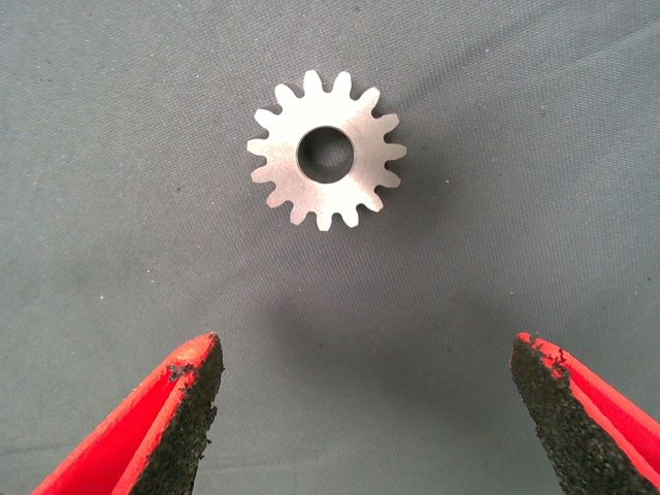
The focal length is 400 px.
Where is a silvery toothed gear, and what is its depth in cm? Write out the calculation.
Location: (322, 108)
Opposite edges: (288, 201), (371, 88)
Apparent span = sqrt((371 - 288)**2 + (201 - 88)**2) = 140 px
True span ~ 4.2 cm
Distance from the camera = focal length * true span / apparent span = 400 * 4.2 / 140 = 12.0 cm
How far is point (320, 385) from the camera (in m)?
0.163
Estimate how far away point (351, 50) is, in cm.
11.5
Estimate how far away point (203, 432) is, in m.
0.083
